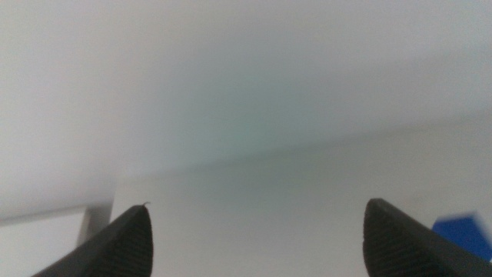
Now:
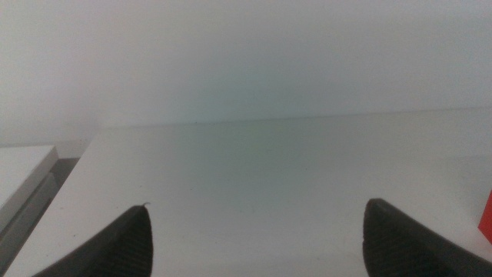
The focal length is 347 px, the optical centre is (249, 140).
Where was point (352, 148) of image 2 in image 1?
[328, 196]
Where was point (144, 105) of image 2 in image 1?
[154, 164]
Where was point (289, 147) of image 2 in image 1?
[278, 198]
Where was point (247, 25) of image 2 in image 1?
[234, 98]
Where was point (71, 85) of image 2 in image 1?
[91, 159]
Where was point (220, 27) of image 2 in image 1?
[211, 103]
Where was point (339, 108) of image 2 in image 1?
[318, 145]
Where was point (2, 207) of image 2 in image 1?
out of view
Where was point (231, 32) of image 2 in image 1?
[220, 105]
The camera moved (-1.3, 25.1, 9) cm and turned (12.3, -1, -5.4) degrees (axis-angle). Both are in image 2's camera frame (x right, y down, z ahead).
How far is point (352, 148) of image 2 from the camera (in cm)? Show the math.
Match in image 1: (328, 196)
Lens distortion: small
With the camera's turn undone = (328, 196) rotated by (-12.3, 1, 5.4) degrees = (330, 285)
Disparity in y = 285 - 148 = 137 px
Pixels from centre = 285 - 140 = 145 px
Depth = (focal length * move down - pixels from centre * move ahead) / disparity = (347 * 25.1 - 145 * 9) / 137 = (8709.7 - 1305) / 137 = 7404.7 / 137 = 54.0 cm
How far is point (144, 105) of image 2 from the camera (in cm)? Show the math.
Match in image 1: (154, 164)
Lens distortion: small
With the camera's turn undone = (154, 164) rotated by (-12.3, 1, 5.4) degrees = (152, 232)
Disparity in y = 232 - 105 = 127 px
Pixels from centre = 232 - 140 = 92 px
Depth = (focal length * move down - pixels from centre * move ahead) / disparity = (347 * 25.1 - 92 * 9) / 127 = (8709.7 - 828) / 127 = 7881.7 / 127 = 62.1 cm
